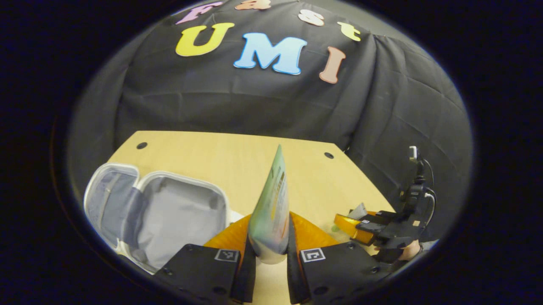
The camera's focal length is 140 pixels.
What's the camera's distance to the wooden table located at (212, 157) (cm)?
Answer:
about 51.2 cm
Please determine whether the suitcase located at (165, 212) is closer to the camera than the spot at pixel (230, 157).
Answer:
yes
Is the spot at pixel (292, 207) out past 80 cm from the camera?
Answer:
no
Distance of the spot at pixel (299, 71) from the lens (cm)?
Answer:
about 73.0 cm
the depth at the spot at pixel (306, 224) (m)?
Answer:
about 0.104 m
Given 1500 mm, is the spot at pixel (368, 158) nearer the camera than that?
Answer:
yes
